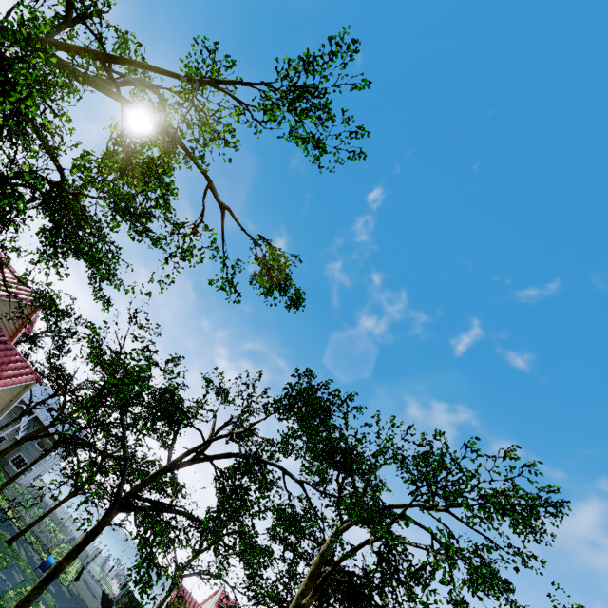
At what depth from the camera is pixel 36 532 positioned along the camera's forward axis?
31.9 metres

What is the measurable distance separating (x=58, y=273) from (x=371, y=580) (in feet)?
103

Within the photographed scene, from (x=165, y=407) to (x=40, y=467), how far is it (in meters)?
48.2

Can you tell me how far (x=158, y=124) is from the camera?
1789cm

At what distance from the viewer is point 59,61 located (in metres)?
15.2

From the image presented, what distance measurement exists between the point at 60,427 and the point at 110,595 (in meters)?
28.0

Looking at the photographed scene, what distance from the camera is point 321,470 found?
2644 centimetres

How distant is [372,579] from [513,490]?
15.5 meters

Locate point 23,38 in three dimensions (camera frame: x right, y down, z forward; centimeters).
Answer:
(-894, -845, 968)

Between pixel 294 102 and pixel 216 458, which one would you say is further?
pixel 294 102

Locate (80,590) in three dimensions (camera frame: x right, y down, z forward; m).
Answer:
(-24.17, 30.94, 32.84)

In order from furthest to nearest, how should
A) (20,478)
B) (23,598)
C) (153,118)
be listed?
(20,478) > (153,118) > (23,598)

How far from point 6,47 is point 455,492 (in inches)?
1169

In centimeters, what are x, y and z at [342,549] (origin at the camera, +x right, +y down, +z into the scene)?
(158, 1012, 1252)

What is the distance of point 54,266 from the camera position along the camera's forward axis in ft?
68.5

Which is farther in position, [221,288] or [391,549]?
[391,549]

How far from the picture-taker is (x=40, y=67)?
923 centimetres

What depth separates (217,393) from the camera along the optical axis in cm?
1934

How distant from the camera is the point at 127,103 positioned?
17078 millimetres

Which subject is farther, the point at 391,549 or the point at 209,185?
the point at 391,549

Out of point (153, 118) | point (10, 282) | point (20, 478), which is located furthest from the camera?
point (20, 478)

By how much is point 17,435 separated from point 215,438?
4444cm

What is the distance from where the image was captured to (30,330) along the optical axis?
81.6ft
